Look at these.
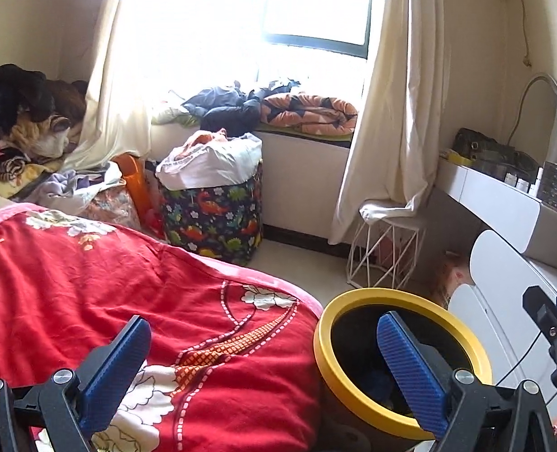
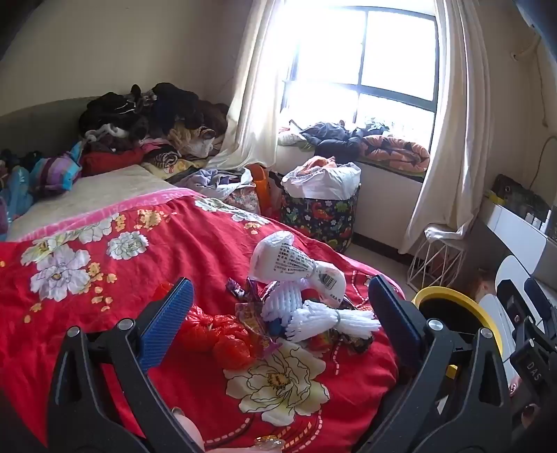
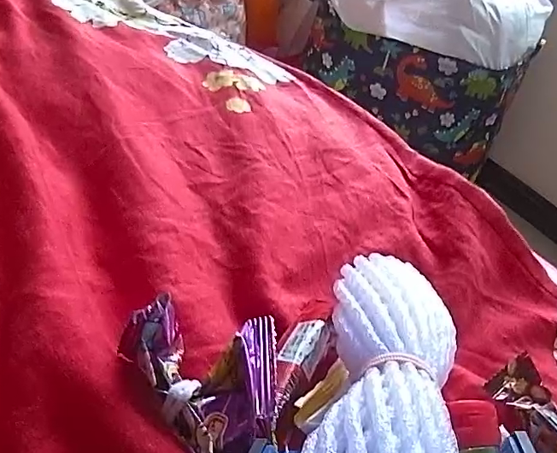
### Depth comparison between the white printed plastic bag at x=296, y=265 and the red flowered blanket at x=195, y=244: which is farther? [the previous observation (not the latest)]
the red flowered blanket

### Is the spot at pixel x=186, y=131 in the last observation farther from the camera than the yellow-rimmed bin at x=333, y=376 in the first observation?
yes

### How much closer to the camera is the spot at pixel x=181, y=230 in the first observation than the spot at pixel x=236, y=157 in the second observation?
0.407 meters

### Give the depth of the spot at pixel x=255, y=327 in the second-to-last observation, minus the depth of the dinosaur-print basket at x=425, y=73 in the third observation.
-0.803 meters

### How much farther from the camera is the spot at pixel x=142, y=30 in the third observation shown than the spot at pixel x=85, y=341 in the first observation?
0.219 meters

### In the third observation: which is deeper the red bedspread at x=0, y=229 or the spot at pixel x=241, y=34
the spot at pixel x=241, y=34

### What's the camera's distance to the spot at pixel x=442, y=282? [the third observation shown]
0.290 meters

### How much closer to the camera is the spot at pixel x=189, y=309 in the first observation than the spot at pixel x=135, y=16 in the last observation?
0.149 meters

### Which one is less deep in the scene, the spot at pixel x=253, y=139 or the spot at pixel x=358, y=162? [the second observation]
the spot at pixel x=358, y=162

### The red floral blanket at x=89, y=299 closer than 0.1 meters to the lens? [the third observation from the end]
no

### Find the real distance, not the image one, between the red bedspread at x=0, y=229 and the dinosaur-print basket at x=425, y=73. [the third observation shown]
1.000 meters

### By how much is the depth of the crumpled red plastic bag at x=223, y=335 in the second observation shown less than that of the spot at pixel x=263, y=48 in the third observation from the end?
1.758 meters

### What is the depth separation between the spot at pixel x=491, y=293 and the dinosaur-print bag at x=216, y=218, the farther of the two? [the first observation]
0.650 meters

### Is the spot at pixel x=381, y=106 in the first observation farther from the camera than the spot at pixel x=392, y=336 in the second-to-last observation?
yes

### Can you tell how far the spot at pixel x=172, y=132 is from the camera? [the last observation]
0.320 meters

